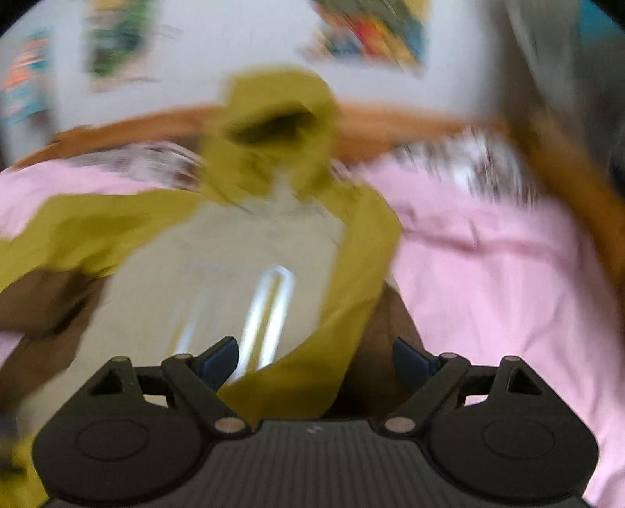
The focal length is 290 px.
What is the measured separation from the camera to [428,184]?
355 mm

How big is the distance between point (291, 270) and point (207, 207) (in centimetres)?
17.9

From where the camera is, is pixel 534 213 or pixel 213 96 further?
pixel 213 96

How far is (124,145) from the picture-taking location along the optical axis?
1.672ft

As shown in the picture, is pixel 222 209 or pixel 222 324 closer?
pixel 222 324

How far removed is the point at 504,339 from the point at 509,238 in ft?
0.34

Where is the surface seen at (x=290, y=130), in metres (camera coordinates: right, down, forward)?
(-0.042, -0.207, 0.395)

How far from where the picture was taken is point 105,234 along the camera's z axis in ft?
1.15

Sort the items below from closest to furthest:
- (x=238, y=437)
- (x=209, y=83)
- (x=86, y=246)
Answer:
(x=238, y=437)
(x=86, y=246)
(x=209, y=83)

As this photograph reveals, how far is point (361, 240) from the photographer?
30.4 centimetres

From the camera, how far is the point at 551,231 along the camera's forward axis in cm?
26.3

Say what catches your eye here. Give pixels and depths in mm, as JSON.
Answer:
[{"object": "pink sheet", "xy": [488, 273], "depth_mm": 271}]

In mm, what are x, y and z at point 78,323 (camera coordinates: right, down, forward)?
(-325, 73, 286)

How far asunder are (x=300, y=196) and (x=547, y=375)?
353mm

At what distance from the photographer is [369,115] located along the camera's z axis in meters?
0.44

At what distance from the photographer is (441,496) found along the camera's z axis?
0.109 ft

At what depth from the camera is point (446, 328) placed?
0.26 meters

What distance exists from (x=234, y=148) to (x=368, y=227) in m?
0.26
